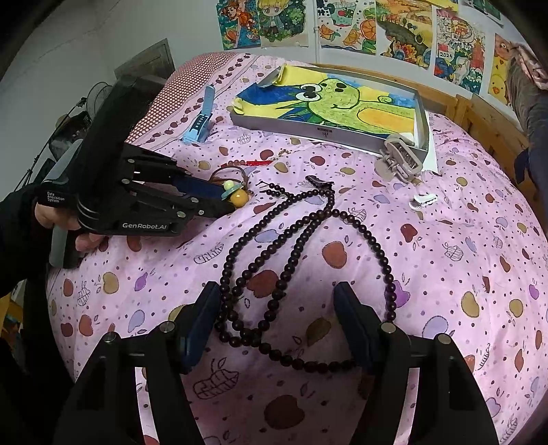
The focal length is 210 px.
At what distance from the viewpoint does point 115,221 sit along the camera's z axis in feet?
0.36

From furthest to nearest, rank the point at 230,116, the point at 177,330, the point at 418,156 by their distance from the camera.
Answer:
the point at 230,116, the point at 418,156, the point at 177,330

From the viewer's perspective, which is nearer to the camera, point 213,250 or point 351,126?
point 213,250

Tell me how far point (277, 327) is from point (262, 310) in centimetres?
1.2

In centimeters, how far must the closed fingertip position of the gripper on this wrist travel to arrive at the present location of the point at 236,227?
6.0

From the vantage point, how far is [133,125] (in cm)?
8.7

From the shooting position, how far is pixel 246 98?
1.223 feet

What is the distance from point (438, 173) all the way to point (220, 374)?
1.151ft

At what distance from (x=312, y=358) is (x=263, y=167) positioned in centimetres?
20.6

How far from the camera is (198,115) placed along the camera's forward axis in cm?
32.9

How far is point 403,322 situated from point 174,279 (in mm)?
145

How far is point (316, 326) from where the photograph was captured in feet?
0.32

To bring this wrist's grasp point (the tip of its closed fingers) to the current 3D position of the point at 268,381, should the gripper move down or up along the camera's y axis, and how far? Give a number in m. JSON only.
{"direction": "down", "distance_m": 0.036}

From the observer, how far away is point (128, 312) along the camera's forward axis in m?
0.13

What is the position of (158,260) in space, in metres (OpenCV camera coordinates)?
(-0.105, 0.027, 0.168)

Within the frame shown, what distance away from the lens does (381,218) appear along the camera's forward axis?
0.15 metres

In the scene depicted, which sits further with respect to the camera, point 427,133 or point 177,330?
point 427,133

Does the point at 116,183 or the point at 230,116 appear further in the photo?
the point at 230,116

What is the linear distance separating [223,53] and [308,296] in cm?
68.7

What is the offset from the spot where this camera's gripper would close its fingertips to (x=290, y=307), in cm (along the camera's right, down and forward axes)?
(0.7, 0.3, -2.6)

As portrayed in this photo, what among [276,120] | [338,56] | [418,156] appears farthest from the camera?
[338,56]

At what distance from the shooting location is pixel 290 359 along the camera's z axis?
0.09 m

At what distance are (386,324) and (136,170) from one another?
0.22 meters

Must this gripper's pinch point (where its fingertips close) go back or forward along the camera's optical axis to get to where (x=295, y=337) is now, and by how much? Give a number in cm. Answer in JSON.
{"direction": "back", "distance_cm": 3.5}

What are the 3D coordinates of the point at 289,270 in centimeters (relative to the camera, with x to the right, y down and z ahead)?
(0.8, 2.2, 11.5)

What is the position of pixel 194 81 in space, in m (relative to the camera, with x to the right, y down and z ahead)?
(-0.211, -0.389, 0.417)

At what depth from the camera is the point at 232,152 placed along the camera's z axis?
0.31 meters
